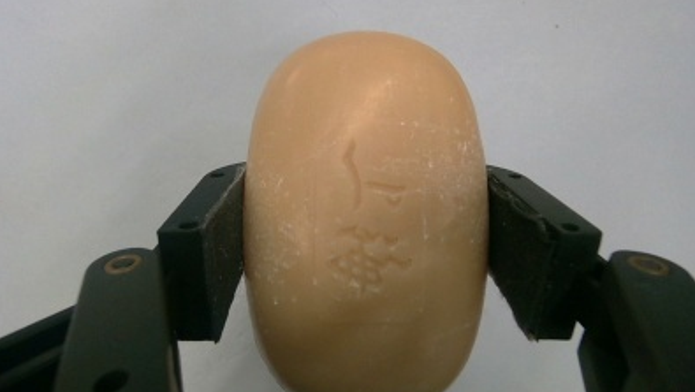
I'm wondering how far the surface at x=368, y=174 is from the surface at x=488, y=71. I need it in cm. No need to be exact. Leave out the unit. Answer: 13
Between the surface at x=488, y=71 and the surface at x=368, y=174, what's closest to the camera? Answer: surface at x=368, y=174
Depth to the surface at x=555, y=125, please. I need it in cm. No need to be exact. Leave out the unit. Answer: 18
